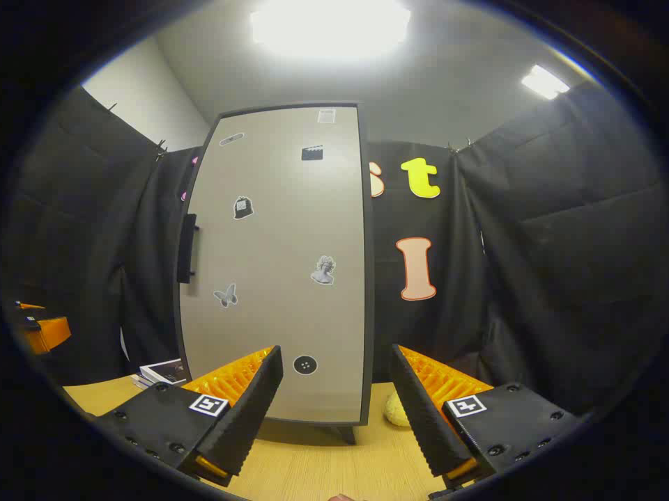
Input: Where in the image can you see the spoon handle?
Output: This photo doesn't show any spoon handle.
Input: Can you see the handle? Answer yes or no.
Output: Yes
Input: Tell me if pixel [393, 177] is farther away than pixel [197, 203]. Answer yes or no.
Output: Yes
